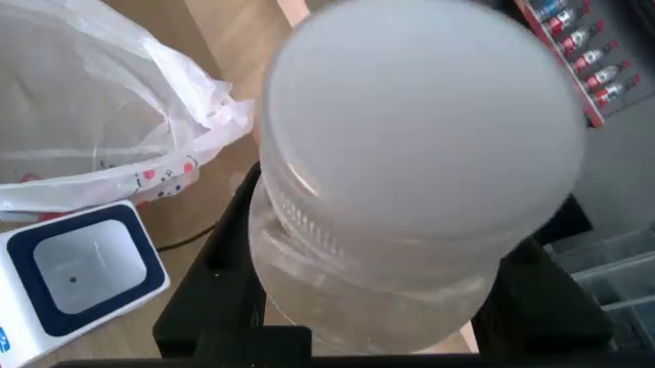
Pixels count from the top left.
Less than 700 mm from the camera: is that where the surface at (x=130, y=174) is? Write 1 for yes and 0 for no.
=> 1
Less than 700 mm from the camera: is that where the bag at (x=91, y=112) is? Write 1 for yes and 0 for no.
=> 1
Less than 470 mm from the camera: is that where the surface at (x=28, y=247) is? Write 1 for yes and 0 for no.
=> 1
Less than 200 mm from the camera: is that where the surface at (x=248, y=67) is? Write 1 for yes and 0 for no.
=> 0
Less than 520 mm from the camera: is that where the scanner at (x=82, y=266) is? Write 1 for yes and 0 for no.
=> 1
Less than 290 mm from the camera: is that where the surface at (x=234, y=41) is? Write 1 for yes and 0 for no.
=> 0
